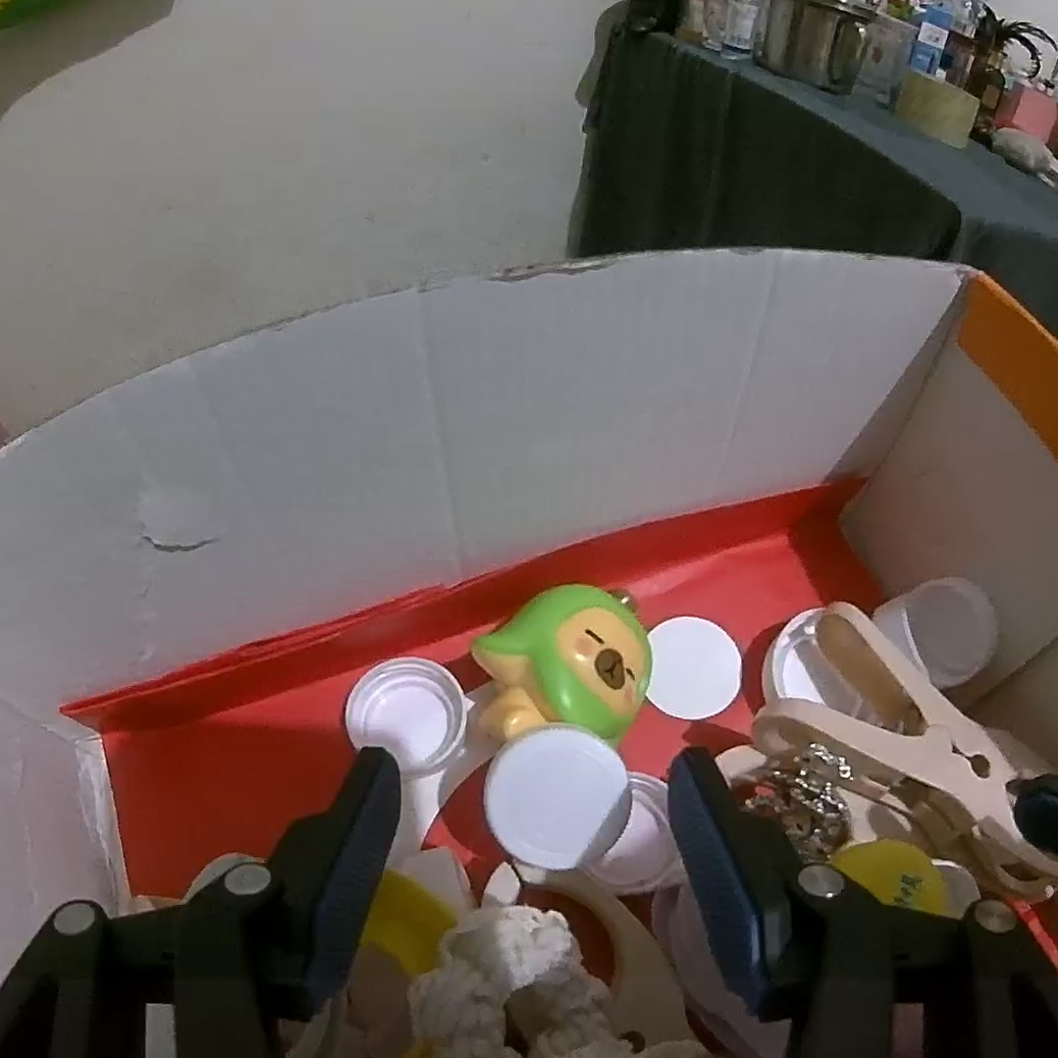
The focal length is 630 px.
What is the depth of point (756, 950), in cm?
6.7
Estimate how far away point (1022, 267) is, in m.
0.348
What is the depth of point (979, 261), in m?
0.337
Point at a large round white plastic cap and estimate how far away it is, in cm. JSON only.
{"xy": [557, 788], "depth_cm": 12.5}
